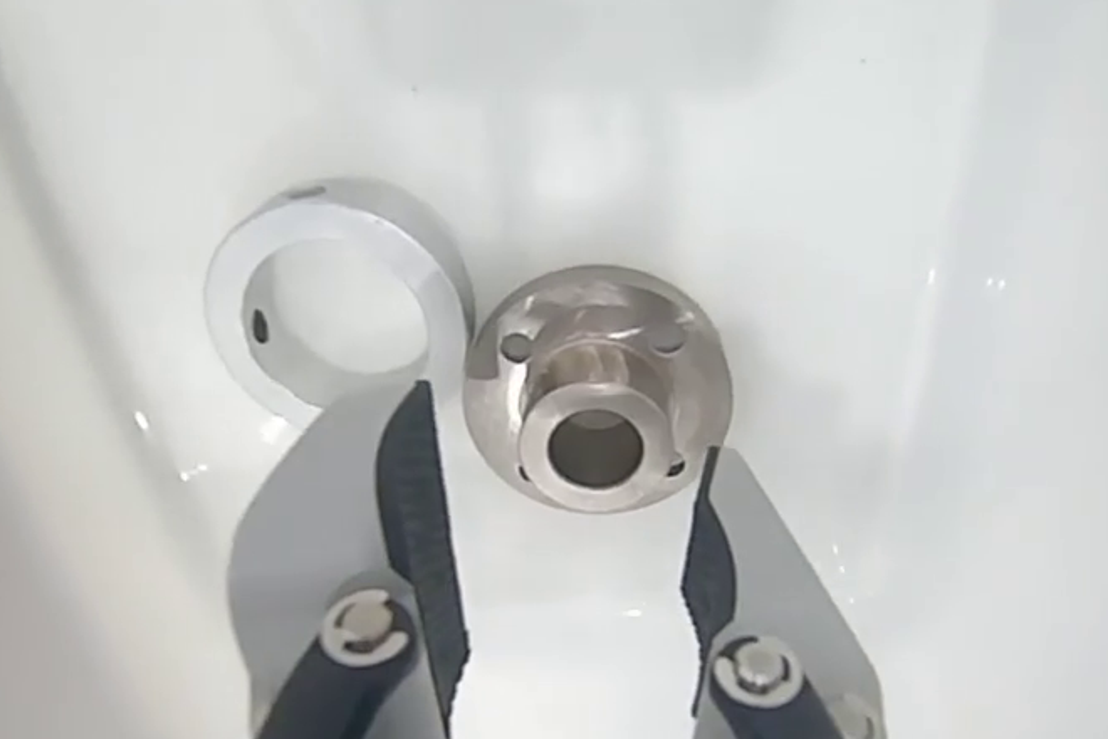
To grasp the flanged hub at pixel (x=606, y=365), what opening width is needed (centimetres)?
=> approximately 5.4cm
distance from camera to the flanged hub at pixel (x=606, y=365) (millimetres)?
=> approximately 150mm
